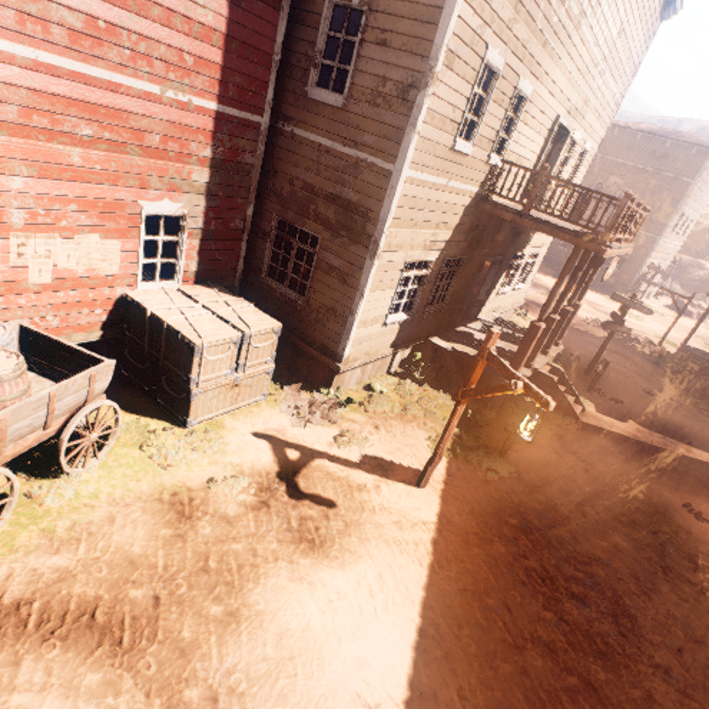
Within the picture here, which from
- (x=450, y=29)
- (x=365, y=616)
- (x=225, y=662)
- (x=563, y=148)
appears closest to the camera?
(x=225, y=662)

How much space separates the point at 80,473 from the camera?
6656 millimetres

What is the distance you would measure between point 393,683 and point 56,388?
5534mm

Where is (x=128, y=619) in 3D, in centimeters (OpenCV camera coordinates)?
(-260, 306, 504)

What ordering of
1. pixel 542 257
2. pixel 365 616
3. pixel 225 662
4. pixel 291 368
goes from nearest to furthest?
pixel 225 662
pixel 365 616
pixel 291 368
pixel 542 257

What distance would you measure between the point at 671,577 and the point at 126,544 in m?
9.67

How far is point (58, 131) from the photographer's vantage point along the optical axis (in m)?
6.66

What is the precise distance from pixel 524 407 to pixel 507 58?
338 inches

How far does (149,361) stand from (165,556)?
12.7 ft

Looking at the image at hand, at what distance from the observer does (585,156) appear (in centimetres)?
1756

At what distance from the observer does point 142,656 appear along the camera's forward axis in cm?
474

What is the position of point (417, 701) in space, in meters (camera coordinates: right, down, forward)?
(0.75, 4.14, 5.10)

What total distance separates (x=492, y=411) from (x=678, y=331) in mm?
28261

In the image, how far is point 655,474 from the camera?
475 inches

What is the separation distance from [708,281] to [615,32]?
44054mm

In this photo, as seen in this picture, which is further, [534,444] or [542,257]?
[542,257]

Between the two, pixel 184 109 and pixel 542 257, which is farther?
pixel 542 257

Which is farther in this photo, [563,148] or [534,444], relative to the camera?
[563,148]

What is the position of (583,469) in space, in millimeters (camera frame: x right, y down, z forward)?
(5758, 2915, 11226)

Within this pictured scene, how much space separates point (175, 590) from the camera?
550 centimetres

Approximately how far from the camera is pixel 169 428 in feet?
26.3

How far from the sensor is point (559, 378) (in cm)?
1471

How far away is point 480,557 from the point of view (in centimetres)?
749
